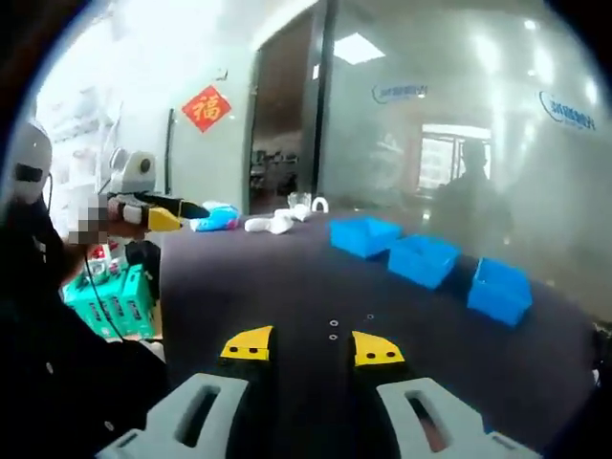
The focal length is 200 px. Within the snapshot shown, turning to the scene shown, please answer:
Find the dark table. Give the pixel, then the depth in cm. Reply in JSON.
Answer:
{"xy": [239, 287], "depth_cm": 28.7}

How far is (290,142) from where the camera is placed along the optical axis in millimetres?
1252

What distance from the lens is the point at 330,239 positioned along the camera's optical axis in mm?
542

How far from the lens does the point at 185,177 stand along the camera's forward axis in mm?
1372

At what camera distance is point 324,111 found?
857 millimetres

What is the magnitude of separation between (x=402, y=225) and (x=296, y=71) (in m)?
1.220

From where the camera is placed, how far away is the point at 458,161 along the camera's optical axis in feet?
1.570

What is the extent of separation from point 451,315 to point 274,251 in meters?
0.362

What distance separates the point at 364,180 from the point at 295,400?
2.537 ft

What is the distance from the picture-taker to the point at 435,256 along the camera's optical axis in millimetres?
427

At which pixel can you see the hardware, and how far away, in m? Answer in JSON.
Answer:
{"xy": [333, 322], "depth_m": 0.233}

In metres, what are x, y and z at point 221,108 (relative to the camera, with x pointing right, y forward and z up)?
(-0.812, 1.336, 1.080)

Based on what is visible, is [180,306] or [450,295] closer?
[180,306]

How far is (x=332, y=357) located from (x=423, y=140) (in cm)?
67.1

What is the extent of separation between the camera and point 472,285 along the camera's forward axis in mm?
251

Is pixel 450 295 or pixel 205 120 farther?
pixel 205 120

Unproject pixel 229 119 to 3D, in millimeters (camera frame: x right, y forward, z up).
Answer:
(-751, 1408, 996)

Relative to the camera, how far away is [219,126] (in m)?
1.390

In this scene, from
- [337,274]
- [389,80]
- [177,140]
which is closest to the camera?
[337,274]
